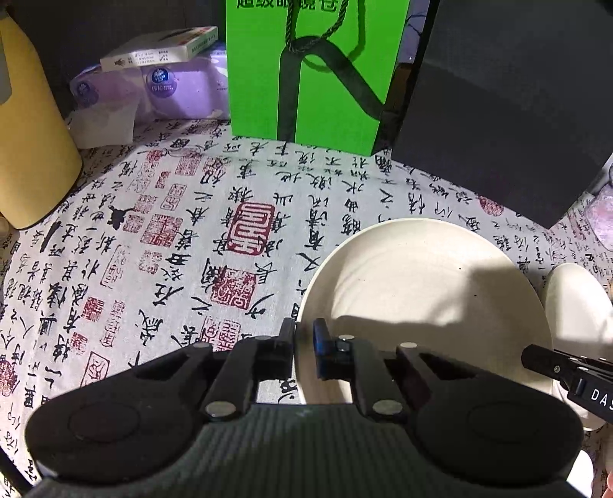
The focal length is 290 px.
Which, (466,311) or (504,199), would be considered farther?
(504,199)

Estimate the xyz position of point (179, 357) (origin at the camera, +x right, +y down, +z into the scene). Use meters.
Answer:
(-0.040, 0.033, 0.081)

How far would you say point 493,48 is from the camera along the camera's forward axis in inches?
6.86

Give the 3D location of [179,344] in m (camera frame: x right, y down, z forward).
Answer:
(-0.094, 0.067, 0.193)

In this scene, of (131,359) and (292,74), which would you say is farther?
(292,74)

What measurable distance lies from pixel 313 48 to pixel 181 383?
29.0 centimetres

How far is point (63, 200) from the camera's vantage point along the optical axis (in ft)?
0.840

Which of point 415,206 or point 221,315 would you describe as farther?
point 415,206

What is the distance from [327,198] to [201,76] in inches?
8.66

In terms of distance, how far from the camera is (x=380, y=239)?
209mm

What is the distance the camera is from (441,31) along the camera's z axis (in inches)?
7.28

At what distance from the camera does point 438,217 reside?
28.4cm

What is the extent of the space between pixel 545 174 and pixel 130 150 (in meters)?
0.520

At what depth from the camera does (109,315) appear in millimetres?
197

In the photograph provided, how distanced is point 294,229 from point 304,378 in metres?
0.146

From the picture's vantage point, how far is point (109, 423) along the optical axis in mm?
44

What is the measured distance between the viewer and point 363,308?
199 mm
